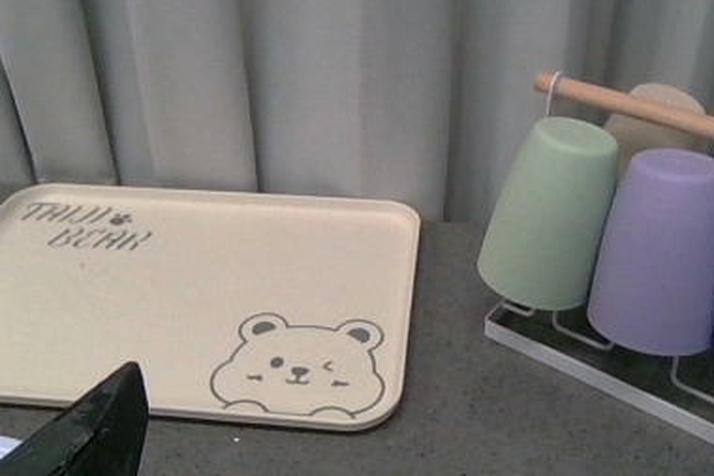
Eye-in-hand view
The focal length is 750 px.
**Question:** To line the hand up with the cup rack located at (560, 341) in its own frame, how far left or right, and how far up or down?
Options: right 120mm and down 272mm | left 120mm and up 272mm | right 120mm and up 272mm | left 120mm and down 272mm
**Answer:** right 120mm and down 272mm

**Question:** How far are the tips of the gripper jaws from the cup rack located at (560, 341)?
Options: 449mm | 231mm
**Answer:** 449mm

